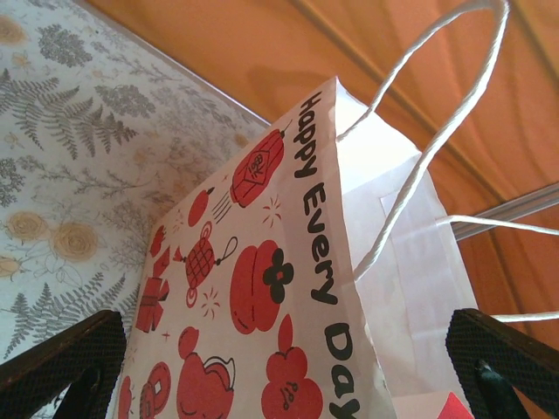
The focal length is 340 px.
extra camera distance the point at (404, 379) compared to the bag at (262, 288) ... 3cm
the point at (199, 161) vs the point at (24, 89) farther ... the point at (199, 161)
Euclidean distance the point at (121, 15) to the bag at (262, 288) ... 50cm
